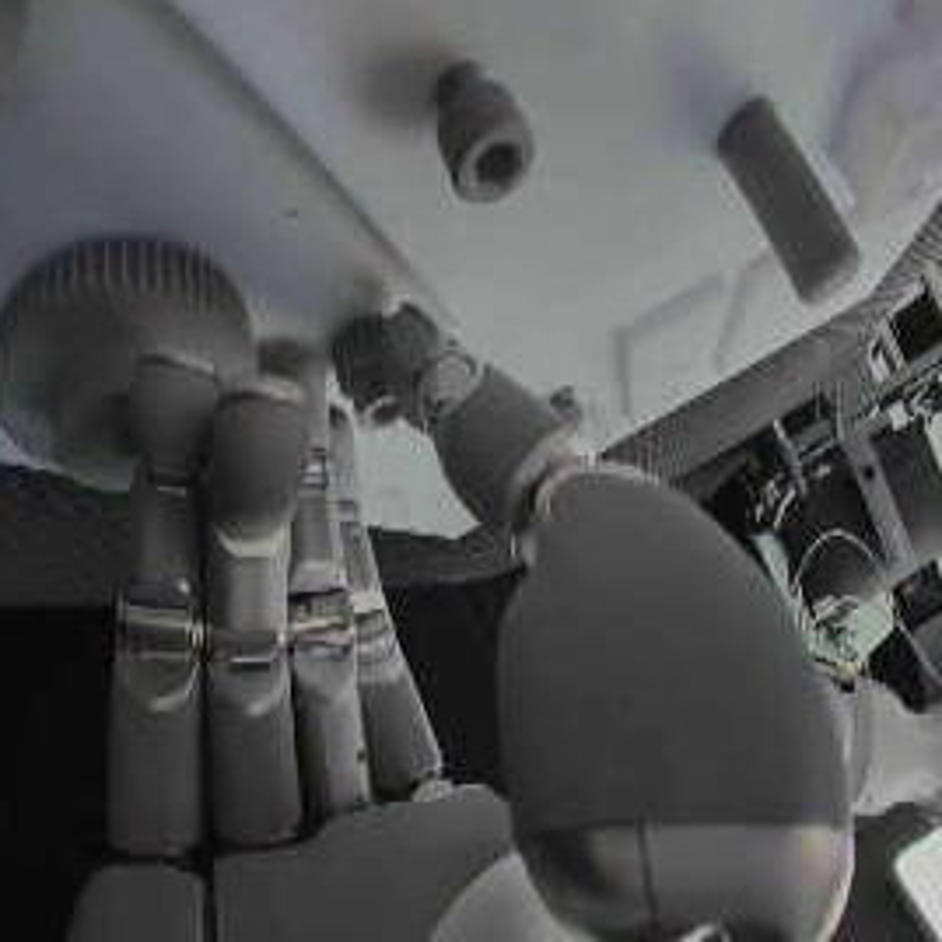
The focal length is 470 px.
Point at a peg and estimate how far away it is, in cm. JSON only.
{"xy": [485, 134], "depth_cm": 5.4}
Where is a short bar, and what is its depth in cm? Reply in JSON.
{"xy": [782, 197], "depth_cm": 7.8}
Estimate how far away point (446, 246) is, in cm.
9.6
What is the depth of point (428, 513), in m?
0.306
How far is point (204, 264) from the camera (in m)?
0.083
